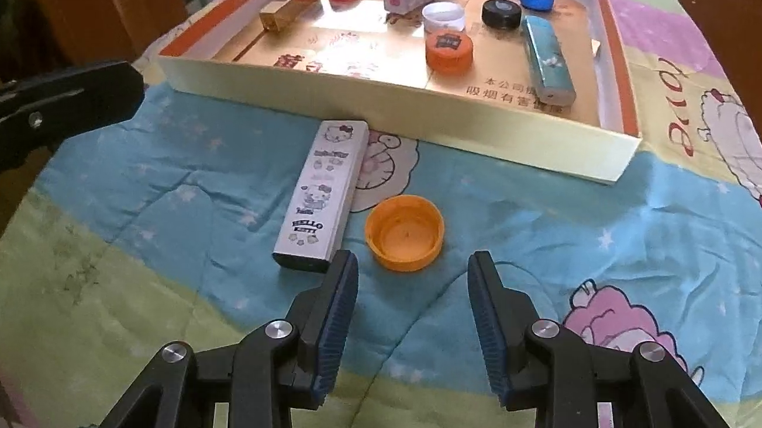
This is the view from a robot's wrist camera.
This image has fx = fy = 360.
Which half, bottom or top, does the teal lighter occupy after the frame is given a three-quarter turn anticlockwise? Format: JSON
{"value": "bottom"}
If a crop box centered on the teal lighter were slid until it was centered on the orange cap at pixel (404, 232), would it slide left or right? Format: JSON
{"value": "left"}
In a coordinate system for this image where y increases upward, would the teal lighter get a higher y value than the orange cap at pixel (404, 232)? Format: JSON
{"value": "yes"}
